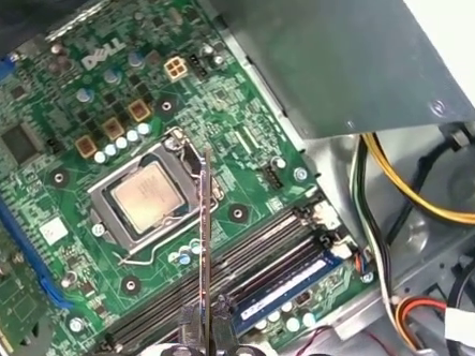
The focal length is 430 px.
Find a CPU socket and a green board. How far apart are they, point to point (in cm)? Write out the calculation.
CPU socket: pixel (145, 203), depth: about 24.3 cm
Green board: pixel (26, 125), depth: about 24.8 cm
Gap across the image: about 8.3 cm
Depth gap = 24.8 - 24.3 = 0.5 cm
Distance = sqrt(gap across the image^2 + depth gap^2) = sqrt(8.3^2 + 0.5^2) = 8.3 cm
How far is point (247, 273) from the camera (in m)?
0.24
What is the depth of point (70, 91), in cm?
24.8
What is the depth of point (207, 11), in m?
0.26
